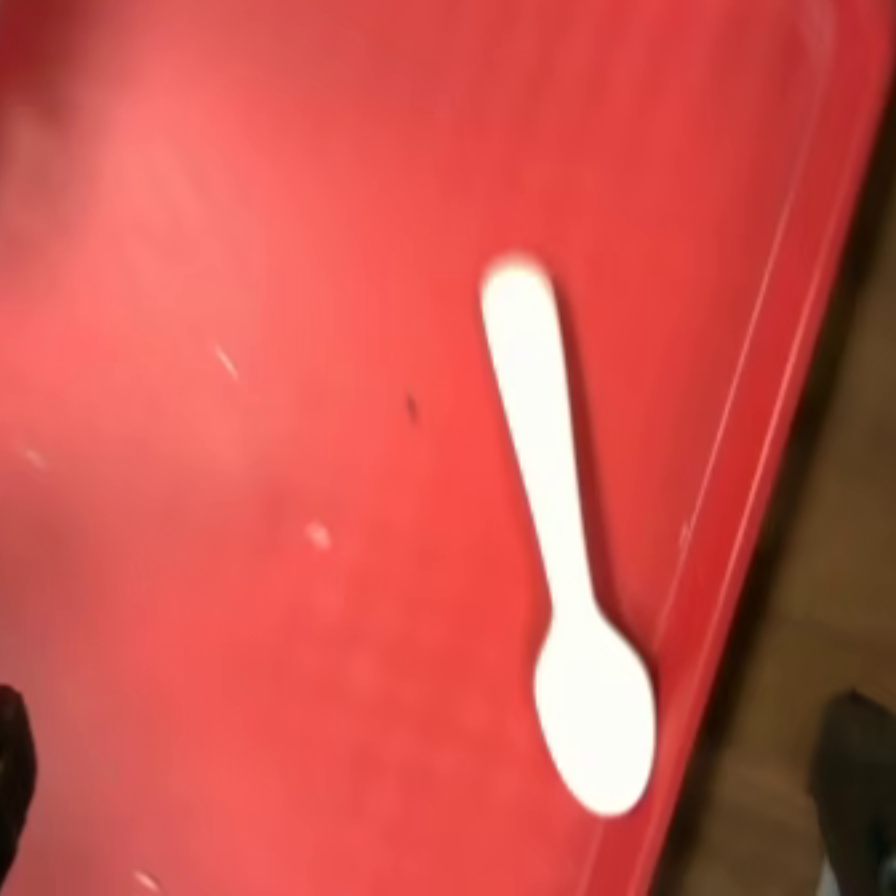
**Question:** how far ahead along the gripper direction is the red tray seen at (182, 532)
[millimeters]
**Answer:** 177

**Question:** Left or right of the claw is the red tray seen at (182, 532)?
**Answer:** left

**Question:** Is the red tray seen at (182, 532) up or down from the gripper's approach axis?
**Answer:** down

